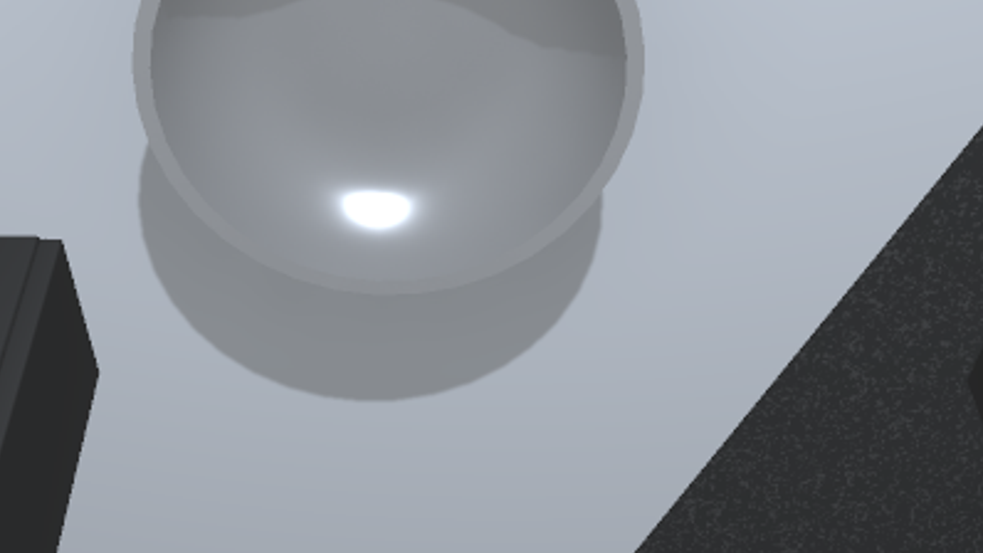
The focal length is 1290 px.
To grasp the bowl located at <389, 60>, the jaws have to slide left.
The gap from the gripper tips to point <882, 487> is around nineteen centimetres.
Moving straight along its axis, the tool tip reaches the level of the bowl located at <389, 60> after ten centimetres.
